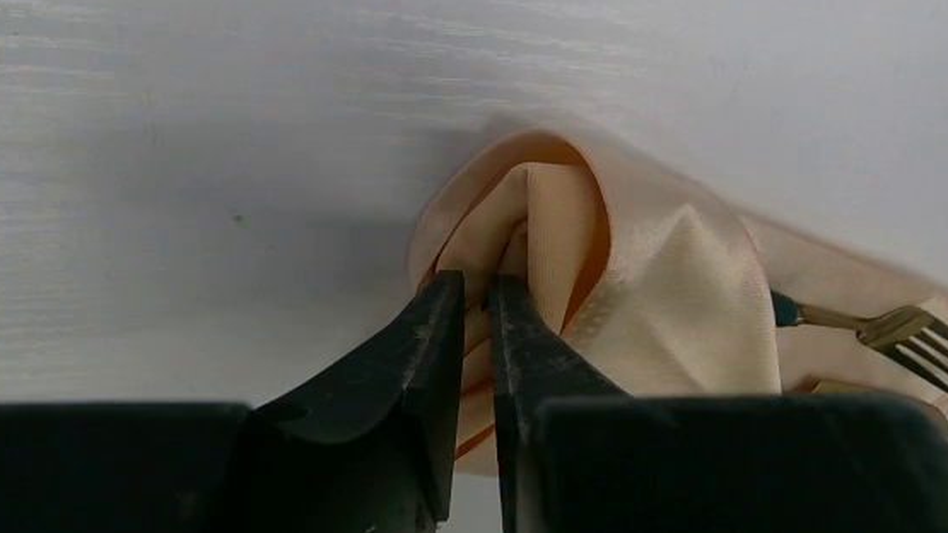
- How far is the fork near column 909, row 328 laterally from where the fingertips are? Give it in inches.
= right by 5.8
- tcp to the fork near column 909, row 328 along the approach axis, how far
Give it in inches.
= 1.2
